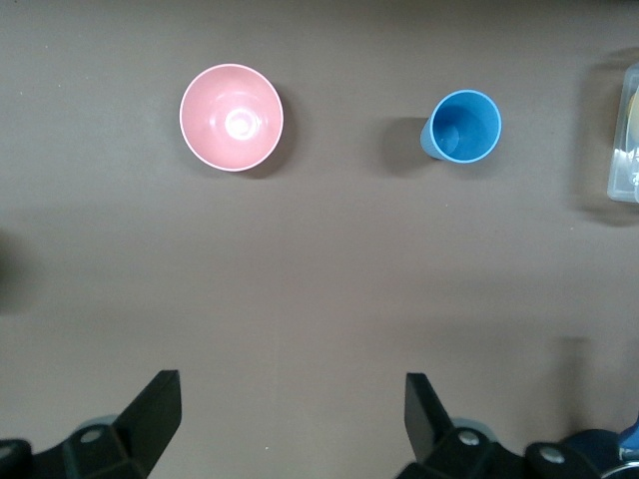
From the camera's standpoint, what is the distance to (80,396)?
614 millimetres

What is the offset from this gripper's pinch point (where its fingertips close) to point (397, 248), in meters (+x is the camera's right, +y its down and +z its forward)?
(0.123, -0.048, 0.408)

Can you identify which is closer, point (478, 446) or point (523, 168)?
point (478, 446)

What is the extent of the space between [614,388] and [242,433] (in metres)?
0.586

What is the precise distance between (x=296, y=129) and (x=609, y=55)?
447 millimetres

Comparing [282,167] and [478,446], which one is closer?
[478,446]

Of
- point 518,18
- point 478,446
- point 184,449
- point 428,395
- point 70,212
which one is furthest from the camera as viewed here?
point 184,449

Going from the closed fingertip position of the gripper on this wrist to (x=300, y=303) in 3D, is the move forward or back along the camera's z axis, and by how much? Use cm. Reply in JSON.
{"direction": "forward", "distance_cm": 42.2}

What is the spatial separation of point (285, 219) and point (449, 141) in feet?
0.861

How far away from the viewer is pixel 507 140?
54.8 cm

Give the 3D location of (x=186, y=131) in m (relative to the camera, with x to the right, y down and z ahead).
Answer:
(-0.180, -0.146, 0.511)

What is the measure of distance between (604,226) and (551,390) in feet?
0.863

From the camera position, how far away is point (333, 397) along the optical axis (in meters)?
0.604

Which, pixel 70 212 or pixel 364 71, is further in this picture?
pixel 70 212

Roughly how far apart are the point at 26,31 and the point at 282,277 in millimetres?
505

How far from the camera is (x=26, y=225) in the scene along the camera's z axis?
580 millimetres

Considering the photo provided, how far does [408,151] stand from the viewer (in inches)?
21.79

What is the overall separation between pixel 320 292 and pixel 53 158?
44.5cm

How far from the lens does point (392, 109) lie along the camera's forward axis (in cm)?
54.6

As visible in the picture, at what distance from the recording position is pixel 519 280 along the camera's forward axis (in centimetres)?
57.4

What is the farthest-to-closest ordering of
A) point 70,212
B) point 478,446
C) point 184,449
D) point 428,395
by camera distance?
point 184,449
point 70,212
point 428,395
point 478,446

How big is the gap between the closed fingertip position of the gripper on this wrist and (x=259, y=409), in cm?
49.9

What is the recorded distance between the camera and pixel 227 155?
1.771 ft

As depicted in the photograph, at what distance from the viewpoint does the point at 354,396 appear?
1.978ft

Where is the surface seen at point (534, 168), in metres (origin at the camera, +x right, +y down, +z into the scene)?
(0.306, -0.105, 0.552)

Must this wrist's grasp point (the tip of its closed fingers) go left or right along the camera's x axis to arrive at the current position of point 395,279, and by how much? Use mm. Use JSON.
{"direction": "right", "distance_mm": 121}

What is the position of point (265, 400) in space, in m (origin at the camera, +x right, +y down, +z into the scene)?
(-0.090, 0.252, 0.607)
